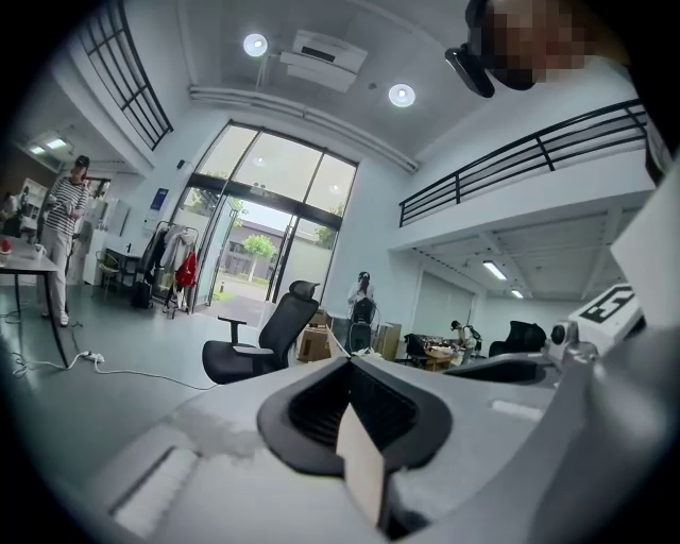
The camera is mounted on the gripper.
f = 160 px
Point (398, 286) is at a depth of 3.5 m.
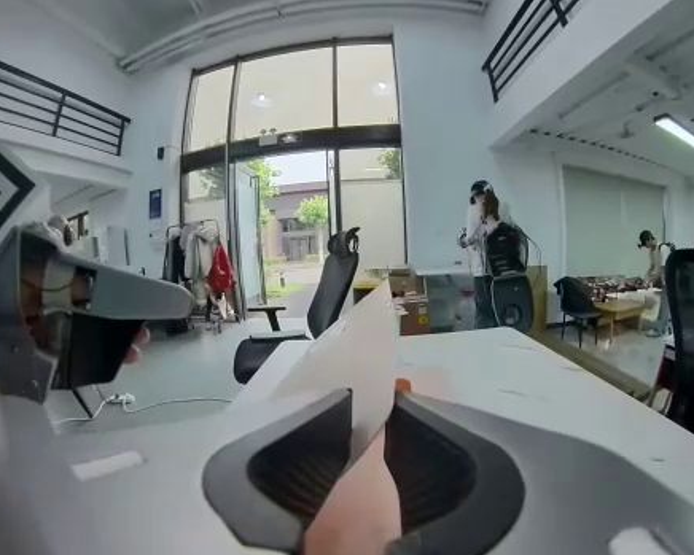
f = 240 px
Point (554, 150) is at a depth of 2.3 m.
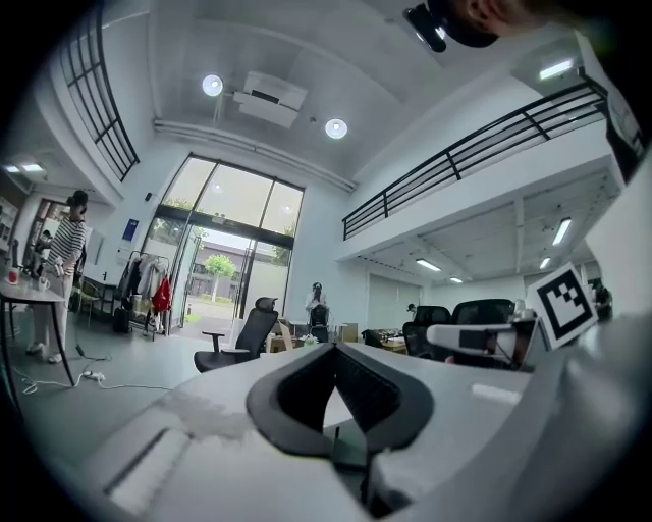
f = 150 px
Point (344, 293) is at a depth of 3.8 m.
